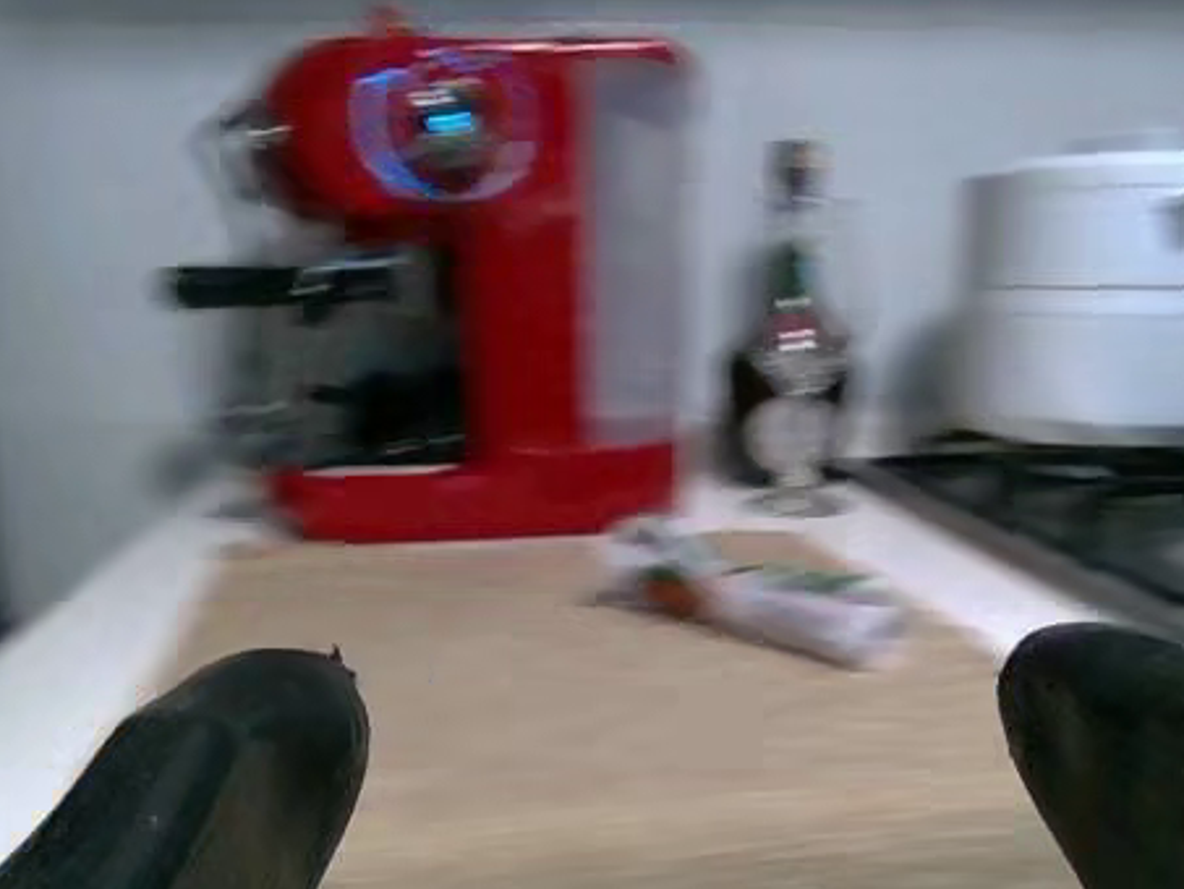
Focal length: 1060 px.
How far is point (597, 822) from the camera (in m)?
0.284
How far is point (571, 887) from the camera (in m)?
0.266
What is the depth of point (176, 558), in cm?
54.4
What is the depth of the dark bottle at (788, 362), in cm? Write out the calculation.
Actual size ≈ 22.0 cm
Edge pixels: (774, 485), (815, 145)
Size in pixels = √((815 − 774)² + (485 − 145)²) = 342 px
Distance = focal length × actual size / size in pixels = 1060 × 22.0 / 342 = 68.2 cm
